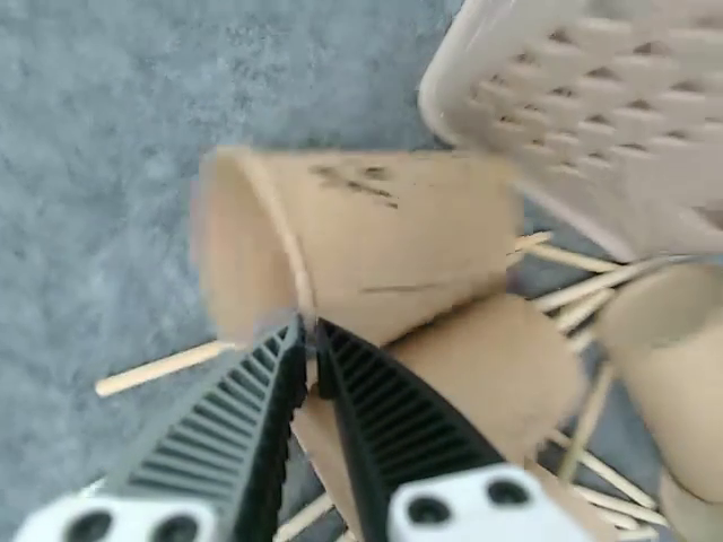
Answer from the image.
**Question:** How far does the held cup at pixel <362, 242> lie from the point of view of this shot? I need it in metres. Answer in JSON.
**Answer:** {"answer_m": 0.145}

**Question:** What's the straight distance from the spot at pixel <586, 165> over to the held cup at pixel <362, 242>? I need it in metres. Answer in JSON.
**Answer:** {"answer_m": 0.101}

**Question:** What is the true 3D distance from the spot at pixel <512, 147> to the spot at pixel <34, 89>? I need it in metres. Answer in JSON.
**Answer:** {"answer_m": 0.175}

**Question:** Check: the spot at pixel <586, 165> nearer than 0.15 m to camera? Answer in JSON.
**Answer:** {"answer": false}

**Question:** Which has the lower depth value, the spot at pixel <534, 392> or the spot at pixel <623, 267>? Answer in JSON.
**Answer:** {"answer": "spot at pixel <534, 392>"}

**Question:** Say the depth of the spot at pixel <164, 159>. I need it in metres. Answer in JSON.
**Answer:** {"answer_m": 0.186}

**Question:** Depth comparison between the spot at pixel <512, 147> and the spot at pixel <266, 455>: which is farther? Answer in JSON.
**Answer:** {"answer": "spot at pixel <512, 147>"}

